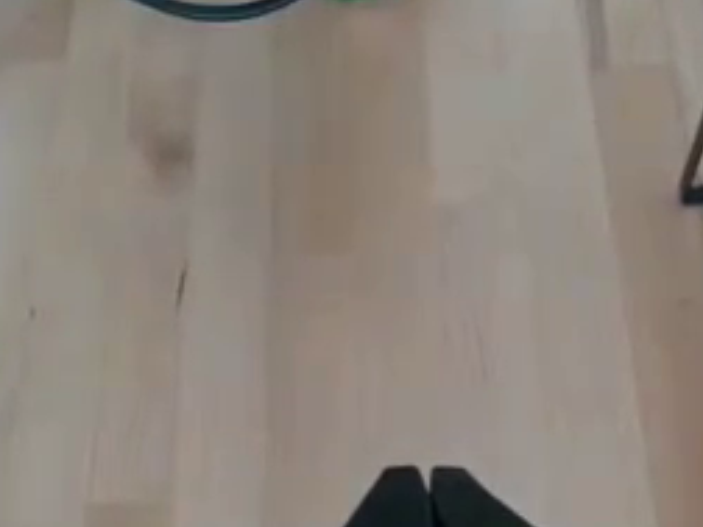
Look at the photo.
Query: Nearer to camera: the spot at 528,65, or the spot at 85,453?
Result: spot at 85,453
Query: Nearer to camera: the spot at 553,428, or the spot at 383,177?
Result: spot at 553,428
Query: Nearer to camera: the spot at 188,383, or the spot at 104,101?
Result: spot at 188,383
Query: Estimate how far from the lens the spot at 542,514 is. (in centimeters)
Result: 42.4
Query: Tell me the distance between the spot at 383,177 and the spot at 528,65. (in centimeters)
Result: 11.3
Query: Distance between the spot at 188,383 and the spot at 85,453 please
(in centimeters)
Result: 6.6
